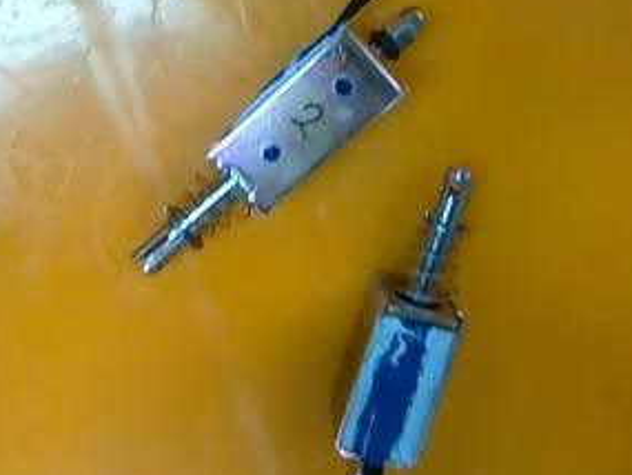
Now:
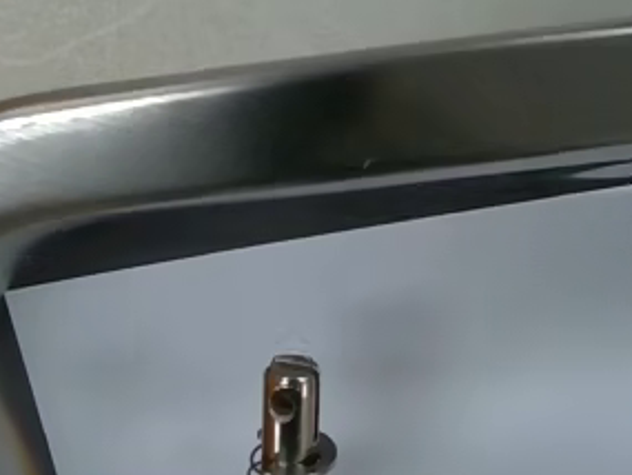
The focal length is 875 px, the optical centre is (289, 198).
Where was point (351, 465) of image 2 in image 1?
out of view
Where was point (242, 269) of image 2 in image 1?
out of view
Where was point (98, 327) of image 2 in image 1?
out of view
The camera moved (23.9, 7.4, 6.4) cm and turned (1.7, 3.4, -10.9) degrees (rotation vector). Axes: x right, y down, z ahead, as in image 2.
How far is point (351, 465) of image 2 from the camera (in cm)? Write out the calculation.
Match in image 1: out of view, so can't triangulate
Estimated depth: about 12.1 cm
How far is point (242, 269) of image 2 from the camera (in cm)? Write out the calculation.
Match in image 1: out of view, so can't triangulate
Estimated depth: about 11.4 cm
